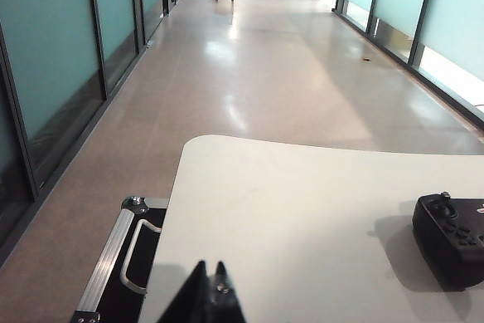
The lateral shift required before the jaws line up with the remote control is 23 centimeters to the right.
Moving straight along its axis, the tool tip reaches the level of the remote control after 22 centimeters.
